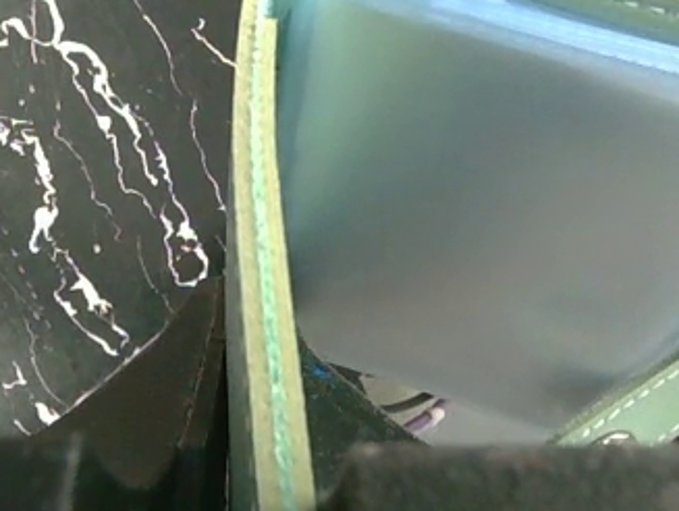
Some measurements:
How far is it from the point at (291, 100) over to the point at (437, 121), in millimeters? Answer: 19 millimeters.
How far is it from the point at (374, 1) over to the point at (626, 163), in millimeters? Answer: 40 millimeters.
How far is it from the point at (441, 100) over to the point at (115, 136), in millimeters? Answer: 301 millimeters.
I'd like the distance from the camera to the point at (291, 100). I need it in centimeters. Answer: 10.9 centimeters.
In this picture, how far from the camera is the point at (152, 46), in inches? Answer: 15.6 inches.
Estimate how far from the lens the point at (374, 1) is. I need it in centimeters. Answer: 9.1 centimeters.
